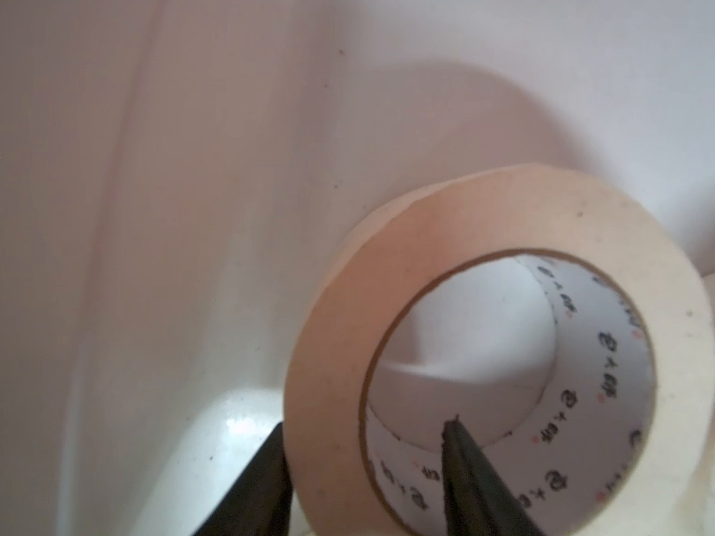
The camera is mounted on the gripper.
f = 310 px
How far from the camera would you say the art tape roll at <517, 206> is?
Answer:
Around 72 millimetres.
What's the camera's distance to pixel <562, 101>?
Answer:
Around 102 millimetres.
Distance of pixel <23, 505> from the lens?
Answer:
Around 109 millimetres.
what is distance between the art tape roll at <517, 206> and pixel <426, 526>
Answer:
Around 82 millimetres.
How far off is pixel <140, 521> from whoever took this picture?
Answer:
Around 112 millimetres.
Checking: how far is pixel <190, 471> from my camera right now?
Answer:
Around 110 millimetres.
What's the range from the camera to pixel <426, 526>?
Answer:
Around 85 millimetres.
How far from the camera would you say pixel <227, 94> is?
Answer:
Around 93 millimetres.
